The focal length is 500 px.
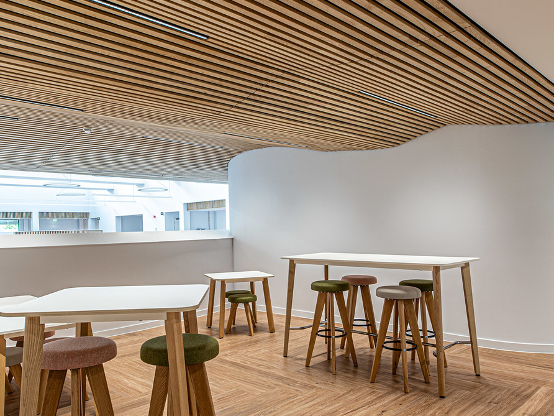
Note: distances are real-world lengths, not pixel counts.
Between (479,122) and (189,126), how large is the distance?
10.3 ft

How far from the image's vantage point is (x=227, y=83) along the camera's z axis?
381 centimetres

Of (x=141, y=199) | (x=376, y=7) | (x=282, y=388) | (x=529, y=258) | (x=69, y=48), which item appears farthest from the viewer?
(x=141, y=199)

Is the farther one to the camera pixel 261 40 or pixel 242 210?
pixel 242 210

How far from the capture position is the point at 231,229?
8309 millimetres

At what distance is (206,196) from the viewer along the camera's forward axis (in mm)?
11391

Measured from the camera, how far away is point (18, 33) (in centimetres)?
276

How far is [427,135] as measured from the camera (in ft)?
20.0

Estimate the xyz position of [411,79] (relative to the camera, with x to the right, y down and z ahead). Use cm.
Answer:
(99, -95, 378)

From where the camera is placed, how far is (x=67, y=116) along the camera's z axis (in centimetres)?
487

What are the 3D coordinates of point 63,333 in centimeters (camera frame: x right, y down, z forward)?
(-258, 151, 594)

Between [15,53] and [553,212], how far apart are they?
16.9 feet

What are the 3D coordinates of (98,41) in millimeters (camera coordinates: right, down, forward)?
(-1024, -951, 2856)

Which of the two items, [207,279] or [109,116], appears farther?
[207,279]

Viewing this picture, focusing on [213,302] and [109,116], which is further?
[213,302]

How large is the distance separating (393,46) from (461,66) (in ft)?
2.21

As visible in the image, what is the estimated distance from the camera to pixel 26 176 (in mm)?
9841

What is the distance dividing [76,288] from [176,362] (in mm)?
937

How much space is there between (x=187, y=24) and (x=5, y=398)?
3.34 meters

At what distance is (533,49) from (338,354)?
3406 mm

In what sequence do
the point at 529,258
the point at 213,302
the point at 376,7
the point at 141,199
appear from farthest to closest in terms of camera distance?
the point at 141,199, the point at 213,302, the point at 529,258, the point at 376,7

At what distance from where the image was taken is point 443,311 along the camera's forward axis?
601 cm

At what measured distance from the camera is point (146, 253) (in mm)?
6851
